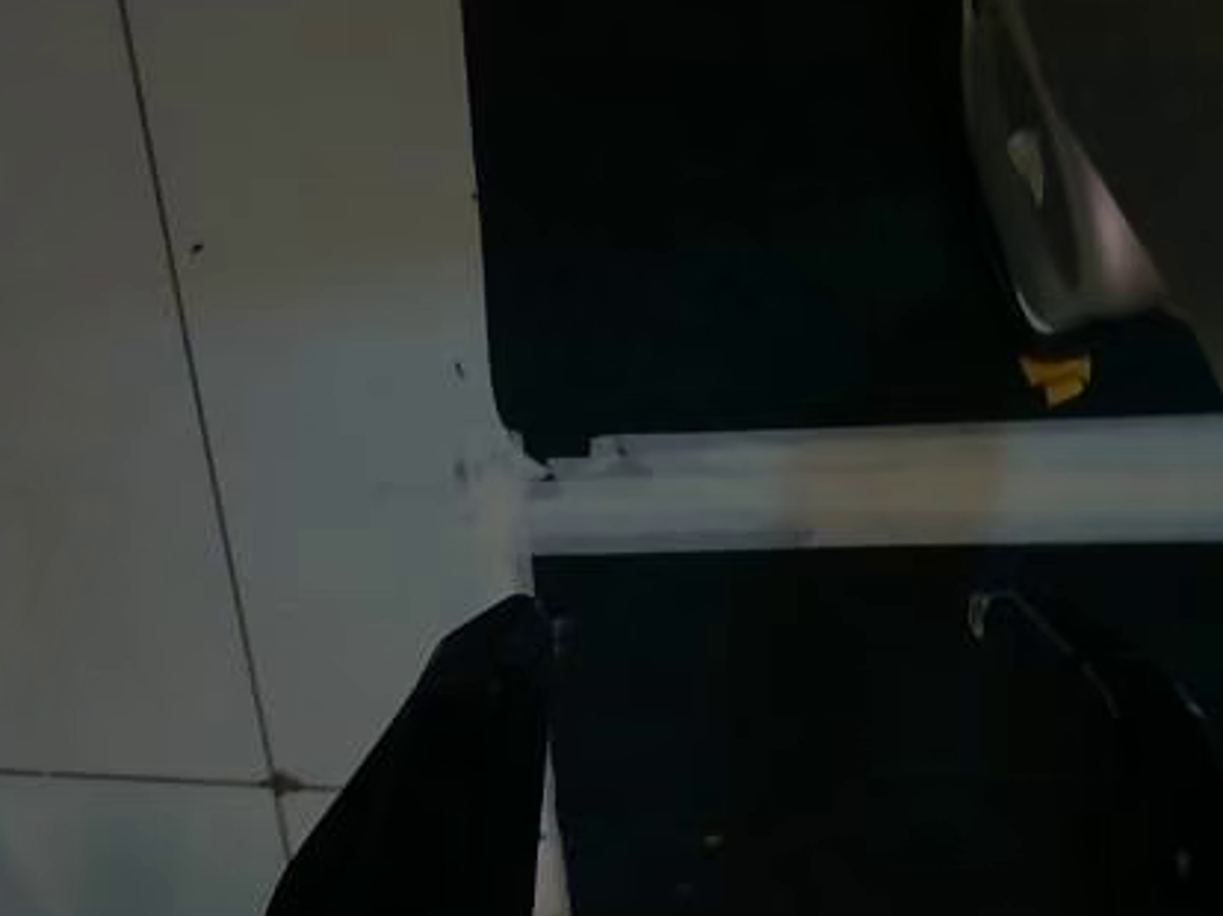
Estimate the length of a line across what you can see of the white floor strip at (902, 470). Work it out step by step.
Actual size ≈ 6.7 cm
Endpoints: (902, 428), (904, 544)
Size in the image = sqrt((904 - 902)^2 + (544 - 428)^2) = 116 px
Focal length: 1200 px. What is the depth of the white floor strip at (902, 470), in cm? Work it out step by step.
Distance from the camera = focal length * actual size / size in the image = 1200 * 6.7 / 116 = 69.3 cm
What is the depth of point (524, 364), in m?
0.669
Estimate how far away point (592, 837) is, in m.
0.784
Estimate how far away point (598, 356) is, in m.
0.660
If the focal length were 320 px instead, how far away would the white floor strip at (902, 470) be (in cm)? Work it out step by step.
Distance from the camera = focal length * actual size / size in the image = 320 * 6.7 / 116 = 18.5 cm
